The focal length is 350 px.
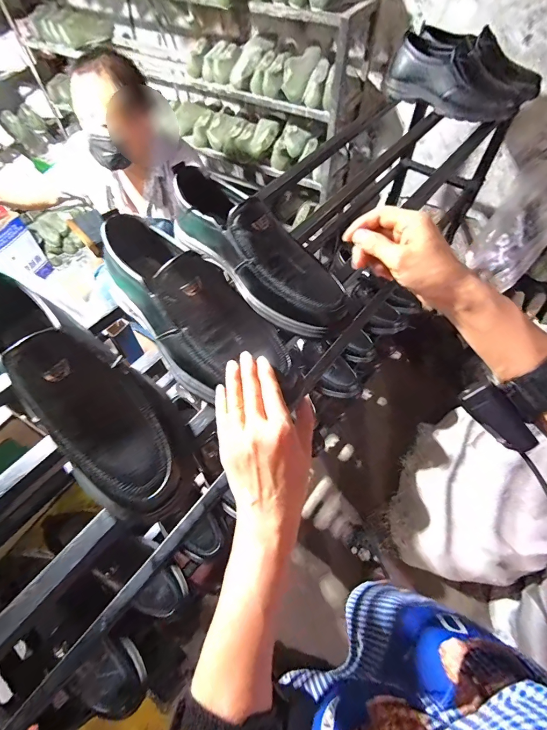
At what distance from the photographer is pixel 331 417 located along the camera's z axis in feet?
4.192

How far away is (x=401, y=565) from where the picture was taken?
1156 millimetres

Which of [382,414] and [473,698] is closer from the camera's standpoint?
[473,698]

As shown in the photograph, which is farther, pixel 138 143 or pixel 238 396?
pixel 138 143

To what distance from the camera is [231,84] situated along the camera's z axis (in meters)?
1.160

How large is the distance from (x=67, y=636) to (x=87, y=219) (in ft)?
5.611

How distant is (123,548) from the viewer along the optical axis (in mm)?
647

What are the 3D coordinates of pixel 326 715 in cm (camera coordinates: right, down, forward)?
(6.4, 41.8, 42.2)

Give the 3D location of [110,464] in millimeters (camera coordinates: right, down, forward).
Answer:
(-137, 84, 298)

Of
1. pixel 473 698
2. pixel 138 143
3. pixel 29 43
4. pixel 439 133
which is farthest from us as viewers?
pixel 29 43

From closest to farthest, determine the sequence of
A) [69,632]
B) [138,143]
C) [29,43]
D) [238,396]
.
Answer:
[238,396], [69,632], [138,143], [29,43]

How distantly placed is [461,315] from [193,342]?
258mm

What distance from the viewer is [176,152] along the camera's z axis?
1048 millimetres

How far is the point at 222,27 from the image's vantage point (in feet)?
4.331

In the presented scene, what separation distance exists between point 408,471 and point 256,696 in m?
1.066

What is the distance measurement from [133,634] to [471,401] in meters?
0.689

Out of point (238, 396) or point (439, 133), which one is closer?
point (238, 396)

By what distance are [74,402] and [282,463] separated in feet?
0.621

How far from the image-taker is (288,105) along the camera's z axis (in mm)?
1096

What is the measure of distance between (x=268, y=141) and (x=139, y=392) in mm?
1235

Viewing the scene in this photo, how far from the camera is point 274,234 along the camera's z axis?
41.9 centimetres

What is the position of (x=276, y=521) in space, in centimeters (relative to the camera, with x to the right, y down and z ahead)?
(0.2, 12.0, 27.1)

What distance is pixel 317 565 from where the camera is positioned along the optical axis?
45.43 inches
